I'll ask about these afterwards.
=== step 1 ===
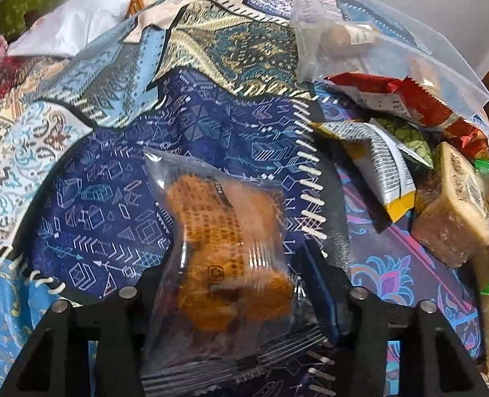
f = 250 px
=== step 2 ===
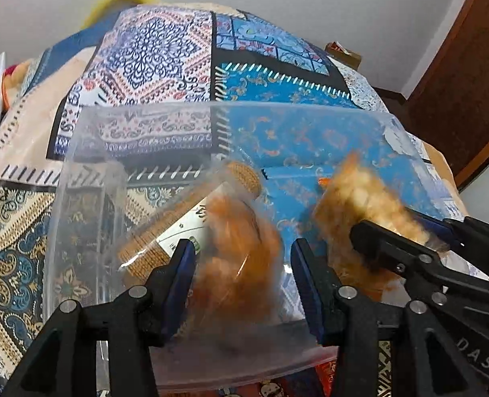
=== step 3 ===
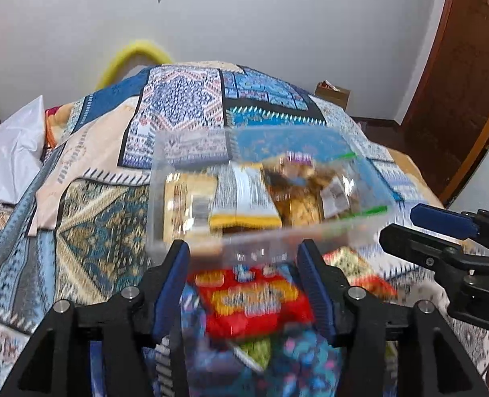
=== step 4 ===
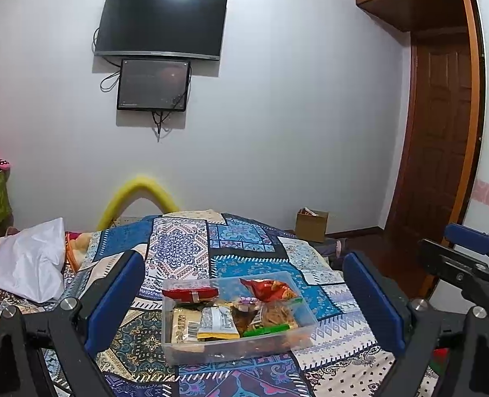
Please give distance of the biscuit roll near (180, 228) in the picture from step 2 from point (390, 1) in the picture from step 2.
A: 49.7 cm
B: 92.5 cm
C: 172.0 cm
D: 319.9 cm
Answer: C
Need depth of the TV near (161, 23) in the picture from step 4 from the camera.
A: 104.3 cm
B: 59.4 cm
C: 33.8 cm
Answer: A
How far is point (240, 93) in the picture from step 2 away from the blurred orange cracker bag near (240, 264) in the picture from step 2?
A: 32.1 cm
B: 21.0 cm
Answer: B
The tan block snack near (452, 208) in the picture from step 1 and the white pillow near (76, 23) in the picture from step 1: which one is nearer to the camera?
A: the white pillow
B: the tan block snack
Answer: B
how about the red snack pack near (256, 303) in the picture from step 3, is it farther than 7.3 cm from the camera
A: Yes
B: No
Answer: A
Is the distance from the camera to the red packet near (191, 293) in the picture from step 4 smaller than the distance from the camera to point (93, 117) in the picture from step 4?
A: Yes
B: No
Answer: A
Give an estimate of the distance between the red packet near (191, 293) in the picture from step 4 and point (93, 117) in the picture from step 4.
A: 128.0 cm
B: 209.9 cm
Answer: A
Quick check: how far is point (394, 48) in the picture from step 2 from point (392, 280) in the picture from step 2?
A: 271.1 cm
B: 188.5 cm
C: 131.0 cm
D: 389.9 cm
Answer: B
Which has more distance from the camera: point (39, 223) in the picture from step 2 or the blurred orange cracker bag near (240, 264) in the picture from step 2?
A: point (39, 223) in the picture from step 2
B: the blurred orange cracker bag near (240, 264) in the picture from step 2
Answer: A
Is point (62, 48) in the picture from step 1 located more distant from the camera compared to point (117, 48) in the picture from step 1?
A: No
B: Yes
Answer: B
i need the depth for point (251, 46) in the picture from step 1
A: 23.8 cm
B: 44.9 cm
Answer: A
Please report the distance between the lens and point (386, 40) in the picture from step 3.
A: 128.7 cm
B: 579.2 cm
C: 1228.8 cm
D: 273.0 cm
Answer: A
